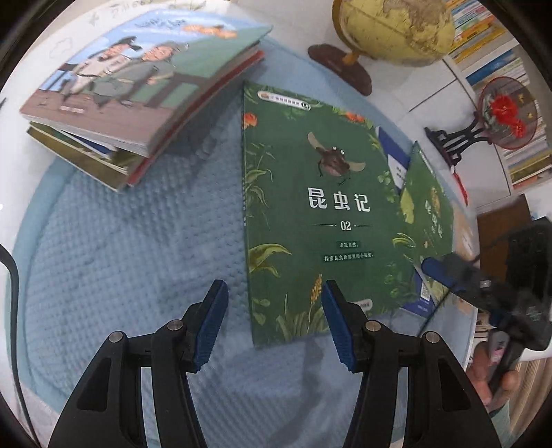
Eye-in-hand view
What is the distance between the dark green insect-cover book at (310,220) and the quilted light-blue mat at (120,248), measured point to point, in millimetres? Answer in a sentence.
The real-world distance between the dark green insect-cover book at (310,220) and the quilted light-blue mat at (120,248) is approximately 133 mm.
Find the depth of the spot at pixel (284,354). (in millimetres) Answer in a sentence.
The depth at the spot at pixel (284,354) is 128 mm.
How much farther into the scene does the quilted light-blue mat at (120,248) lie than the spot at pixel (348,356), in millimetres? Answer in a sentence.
Along the viewing axis, the quilted light-blue mat at (120,248) lies beyond the spot at pixel (348,356) by 39 mm.
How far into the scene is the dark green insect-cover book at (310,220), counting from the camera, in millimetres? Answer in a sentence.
The dark green insect-cover book at (310,220) sits 158 mm from the camera.
